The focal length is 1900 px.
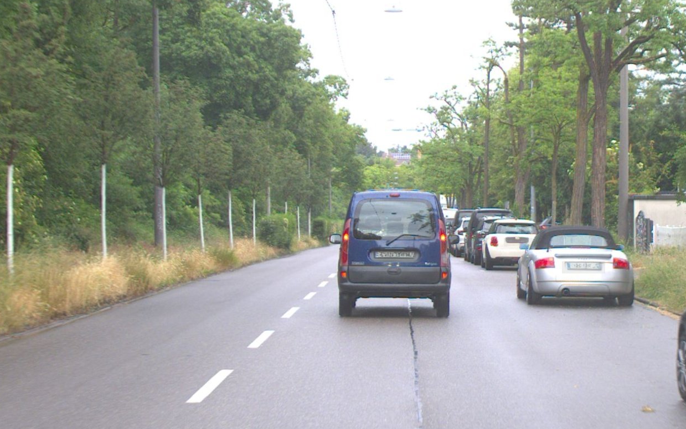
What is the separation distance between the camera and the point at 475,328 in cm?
2431

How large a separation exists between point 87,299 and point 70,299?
4.60ft

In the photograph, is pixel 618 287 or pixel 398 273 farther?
pixel 618 287

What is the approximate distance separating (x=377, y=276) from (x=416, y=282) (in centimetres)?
55

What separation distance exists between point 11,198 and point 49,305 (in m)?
23.2

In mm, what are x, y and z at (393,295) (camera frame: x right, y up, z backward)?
(714, -1145, -26894)

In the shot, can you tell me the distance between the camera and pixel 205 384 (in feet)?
53.8

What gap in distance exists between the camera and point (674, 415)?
14036mm

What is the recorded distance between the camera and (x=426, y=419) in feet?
46.5

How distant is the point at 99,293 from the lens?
30.4m

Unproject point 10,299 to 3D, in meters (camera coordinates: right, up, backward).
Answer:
(-4.27, -1.09, -24.51)

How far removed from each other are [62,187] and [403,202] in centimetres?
3550

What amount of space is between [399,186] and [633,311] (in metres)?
4.44

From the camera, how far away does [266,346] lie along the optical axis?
2082cm

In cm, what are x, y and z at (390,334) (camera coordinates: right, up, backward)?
(57, -143, -2279)

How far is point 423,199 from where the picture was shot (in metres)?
26.6

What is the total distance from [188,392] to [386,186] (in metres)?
11.3

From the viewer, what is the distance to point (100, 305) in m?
30.1

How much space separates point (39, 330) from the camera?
24839mm
